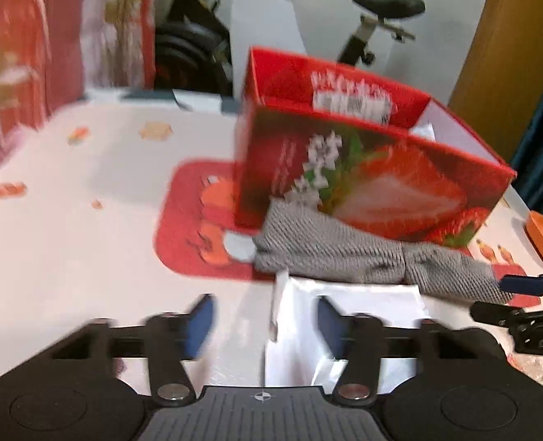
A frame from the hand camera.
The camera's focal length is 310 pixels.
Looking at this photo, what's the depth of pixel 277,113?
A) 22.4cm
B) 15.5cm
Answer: A
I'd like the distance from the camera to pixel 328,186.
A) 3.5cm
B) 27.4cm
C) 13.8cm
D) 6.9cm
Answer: B
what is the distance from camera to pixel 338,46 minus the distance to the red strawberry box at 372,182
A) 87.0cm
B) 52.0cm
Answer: A
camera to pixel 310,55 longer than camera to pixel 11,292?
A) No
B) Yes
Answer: B
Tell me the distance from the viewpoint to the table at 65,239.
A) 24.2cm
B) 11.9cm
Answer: A
